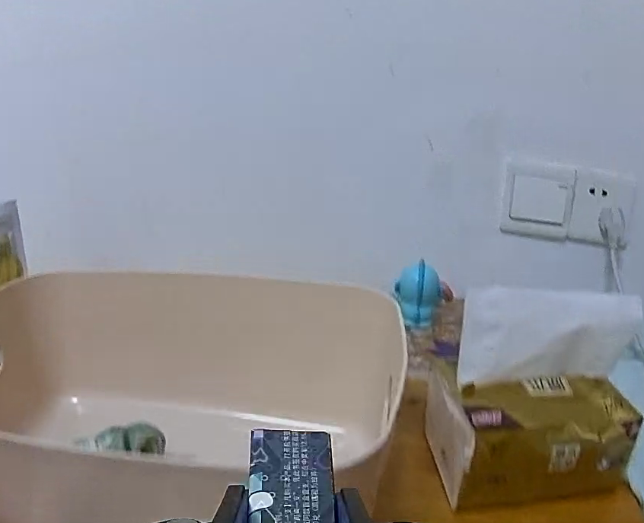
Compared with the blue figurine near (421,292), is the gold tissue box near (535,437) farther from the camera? No
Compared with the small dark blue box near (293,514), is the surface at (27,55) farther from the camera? Yes
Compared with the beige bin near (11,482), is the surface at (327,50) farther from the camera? Yes
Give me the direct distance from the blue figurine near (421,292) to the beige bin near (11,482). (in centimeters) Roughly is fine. 44
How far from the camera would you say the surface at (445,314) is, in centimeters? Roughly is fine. 63
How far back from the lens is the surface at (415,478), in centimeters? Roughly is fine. 37
